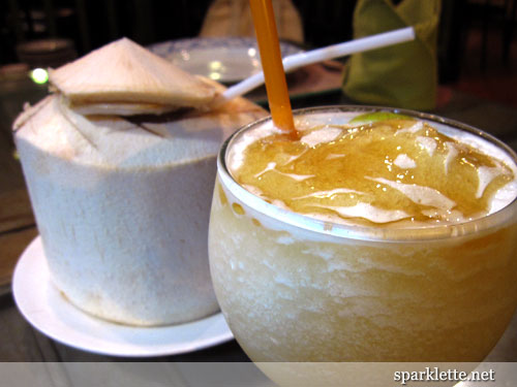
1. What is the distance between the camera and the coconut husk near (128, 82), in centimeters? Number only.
36.4
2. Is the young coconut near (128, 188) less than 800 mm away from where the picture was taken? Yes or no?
Yes.
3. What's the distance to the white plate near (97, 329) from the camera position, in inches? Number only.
15.1
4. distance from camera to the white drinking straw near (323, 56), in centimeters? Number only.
35.0
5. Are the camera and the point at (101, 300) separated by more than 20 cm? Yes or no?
Yes.
